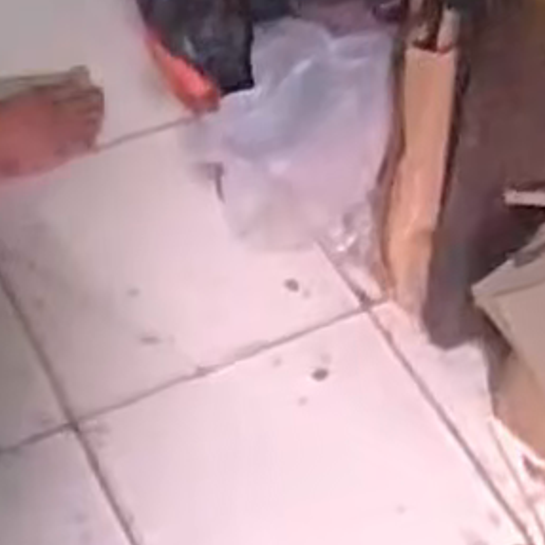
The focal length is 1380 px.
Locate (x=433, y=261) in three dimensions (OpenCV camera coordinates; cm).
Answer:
(14.7, -1.1, 126.2)

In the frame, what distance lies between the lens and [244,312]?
4.249 ft

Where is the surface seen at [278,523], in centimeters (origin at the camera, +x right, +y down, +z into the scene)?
(0.5, 20.6, 117.5)

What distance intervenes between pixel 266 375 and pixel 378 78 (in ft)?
0.96

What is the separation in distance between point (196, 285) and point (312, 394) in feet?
0.48

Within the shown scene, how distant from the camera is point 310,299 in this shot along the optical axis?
4.304 feet

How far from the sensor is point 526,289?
1132 millimetres

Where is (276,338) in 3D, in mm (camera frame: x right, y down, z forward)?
(4, 61, 1304)

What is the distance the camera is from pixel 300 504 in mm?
1191

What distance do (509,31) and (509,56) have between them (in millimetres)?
22

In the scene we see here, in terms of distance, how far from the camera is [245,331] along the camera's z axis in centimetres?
129.6

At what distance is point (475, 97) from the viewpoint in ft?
3.79

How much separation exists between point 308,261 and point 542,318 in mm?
258

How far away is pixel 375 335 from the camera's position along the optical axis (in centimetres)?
131.7

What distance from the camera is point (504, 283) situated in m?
1.13

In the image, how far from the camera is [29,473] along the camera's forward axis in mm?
1177

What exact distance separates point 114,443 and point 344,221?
0.29 metres
